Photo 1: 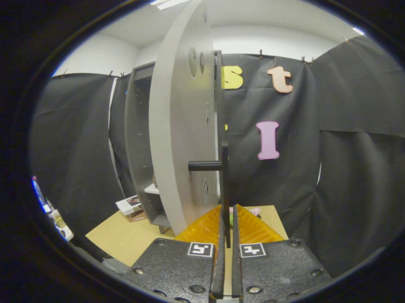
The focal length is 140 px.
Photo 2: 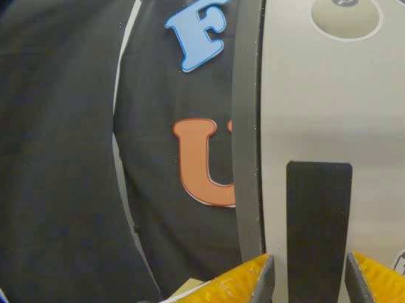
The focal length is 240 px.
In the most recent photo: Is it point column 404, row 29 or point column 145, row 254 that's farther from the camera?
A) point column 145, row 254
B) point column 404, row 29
A
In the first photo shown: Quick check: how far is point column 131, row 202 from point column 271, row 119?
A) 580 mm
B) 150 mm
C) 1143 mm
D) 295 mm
C
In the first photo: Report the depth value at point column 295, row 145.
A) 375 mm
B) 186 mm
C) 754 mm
C
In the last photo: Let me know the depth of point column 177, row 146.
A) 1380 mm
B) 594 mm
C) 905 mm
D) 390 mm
C
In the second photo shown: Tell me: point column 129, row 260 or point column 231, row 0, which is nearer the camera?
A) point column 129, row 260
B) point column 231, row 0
B
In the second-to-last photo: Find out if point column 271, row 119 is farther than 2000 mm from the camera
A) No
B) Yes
A
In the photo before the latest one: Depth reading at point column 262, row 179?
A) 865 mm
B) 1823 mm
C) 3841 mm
A
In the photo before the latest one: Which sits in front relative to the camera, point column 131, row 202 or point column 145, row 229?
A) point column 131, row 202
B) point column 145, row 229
B
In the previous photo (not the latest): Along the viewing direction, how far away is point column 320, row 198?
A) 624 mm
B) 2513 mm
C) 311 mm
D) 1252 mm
A
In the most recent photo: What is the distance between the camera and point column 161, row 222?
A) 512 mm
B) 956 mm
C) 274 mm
B
